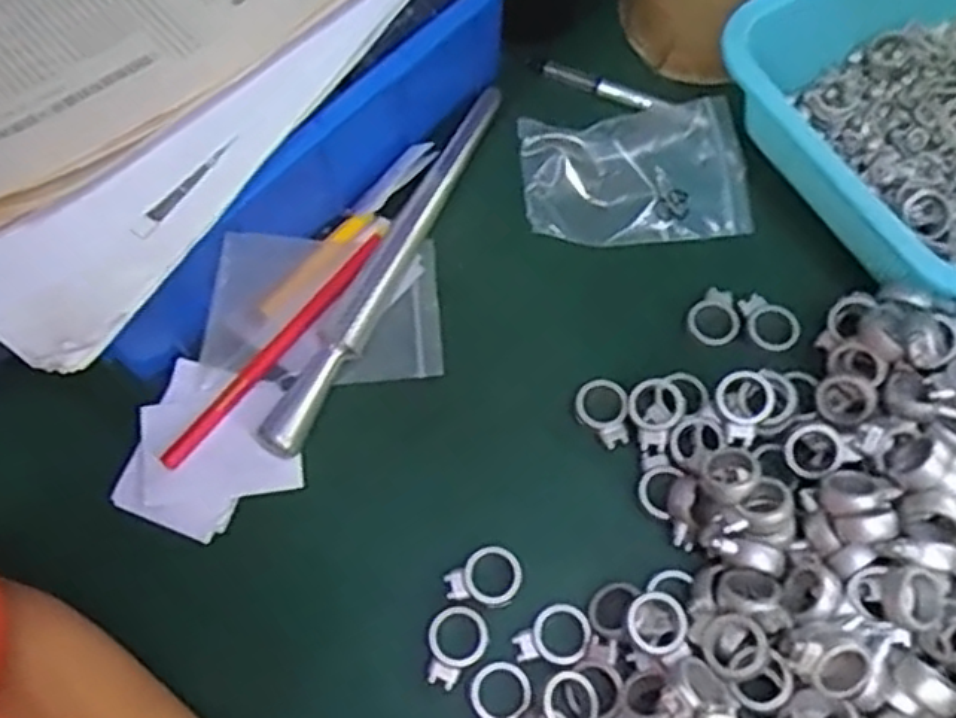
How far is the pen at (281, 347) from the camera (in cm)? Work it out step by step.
Edge pixels: (382, 236), (165, 465)
Real span parallel to the image plane ≈ 16.5 cm
Span in pixels = sqrt((382 - 165)^2 + (465 - 236)^2) = 315 px
Focal length ≈ 900 px
Depth = focal length * real span / span in pixels = 900 * 16.5 / 315 = 47.1 cm
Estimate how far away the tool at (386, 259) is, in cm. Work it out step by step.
Edge pixels: (495, 87), (272, 452)
Real span parallel to the image plane ≈ 22.9 cm
Span in pixels = sqrt((495 - 272)^2 + (452 - 87)^2) = 428 px
Depth = focal length * real span / span in pixels = 900 * 22.9 / 428 = 48.2 cm
